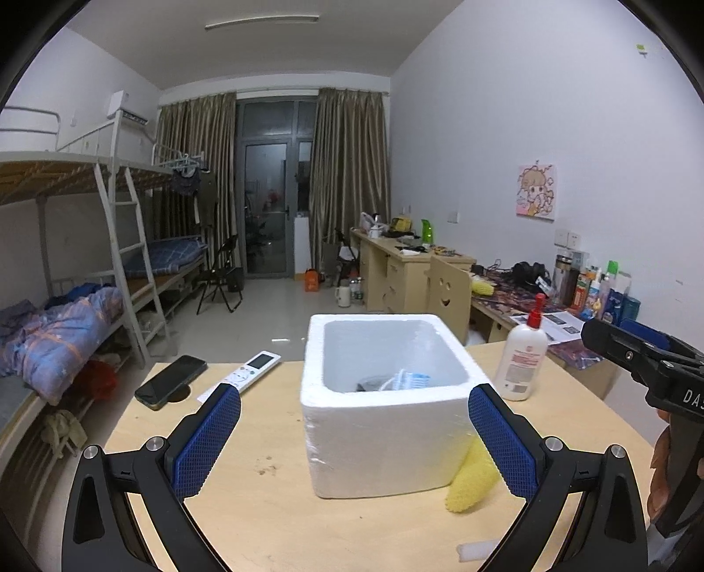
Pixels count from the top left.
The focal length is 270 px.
distance from the surface at (x=331, y=519) to the phone at pixel (x=172, y=382)?
a: 14.7 inches b: 4.3 inches c: 27.0 inches d: 8.0 inches
a: 14.7 inches
How far does the remote at pixel (x=254, y=369) lie from the point of view of this shot?
a: 4.4 inches b: 37.7 inches c: 9.1 inches d: 18.5 inches
d: 18.5 inches
The phone at pixel (x=172, y=382) — depth?
a: 3.7 inches b: 7.8 inches c: 1.8 inches d: 16.1 inches
d: 16.1 inches
which is nearer, the surface at (x=216, y=202) or the surface at (x=331, y=519)
a: the surface at (x=216, y=202) b: the surface at (x=331, y=519)
b: the surface at (x=331, y=519)
The surface at (x=406, y=446) further away than the surface at (x=306, y=132)?
a: No b: Yes
a: No
Need to know how much deeper the surface at (x=425, y=130) is than the surface at (x=518, y=429).
a: 165.6 inches b: 85.1 inches
b: 85.1 inches
Checking: how far is the surface at (x=390, y=111) from my camera right now?
a: 62.1 inches b: 119.1 inches
b: 119.1 inches
How far do you reckon the remote at pixel (x=254, y=369) is from the surface at (x=425, y=130)?
a: 503.2 inches b: 232.7 inches c: 1088.1 inches d: 107.6 inches
d: 107.6 inches
